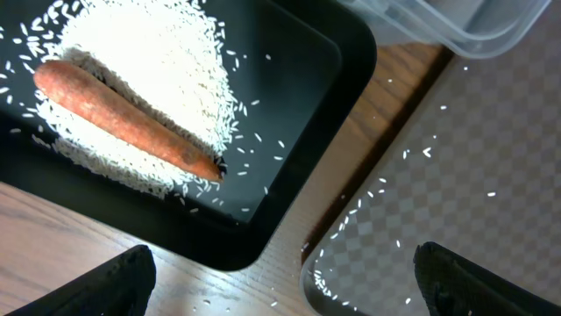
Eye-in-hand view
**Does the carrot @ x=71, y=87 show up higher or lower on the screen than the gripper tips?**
Higher

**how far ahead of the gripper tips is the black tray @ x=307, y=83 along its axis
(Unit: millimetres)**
138 millimetres

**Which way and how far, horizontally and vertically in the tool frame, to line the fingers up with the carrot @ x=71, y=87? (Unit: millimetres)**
Left: 126 millimetres, up: 36 millimetres

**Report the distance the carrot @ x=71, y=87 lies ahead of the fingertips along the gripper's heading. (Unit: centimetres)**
9.9 centimetres

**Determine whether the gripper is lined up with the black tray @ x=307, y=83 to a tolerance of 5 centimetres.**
Yes

